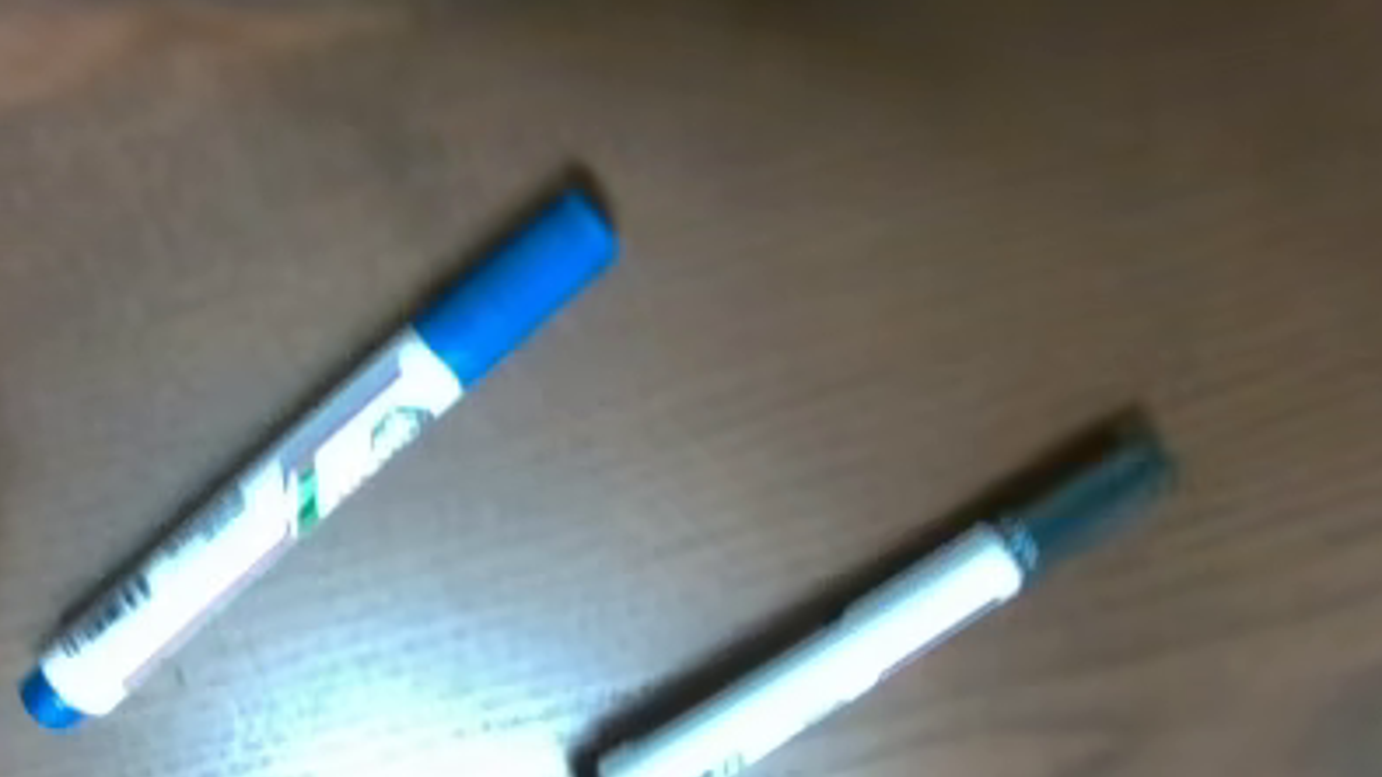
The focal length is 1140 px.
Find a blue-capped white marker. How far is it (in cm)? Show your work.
Position in the image: (495, 306)
Edge pixels: (33, 716), (596, 212)
Span in pixels = sqrt((596 - 33)^2 + (716 - 212)^2) = 756 px
Real span ≈ 13.8 cm
Depth = focal length * real span / span in pixels = 1140 * 13.8 / 756 = 20.8 cm
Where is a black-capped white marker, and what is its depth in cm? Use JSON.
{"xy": [970, 579], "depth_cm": 22.4}
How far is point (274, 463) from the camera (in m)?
0.204
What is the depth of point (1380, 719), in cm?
26.1
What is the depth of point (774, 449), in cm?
22.9
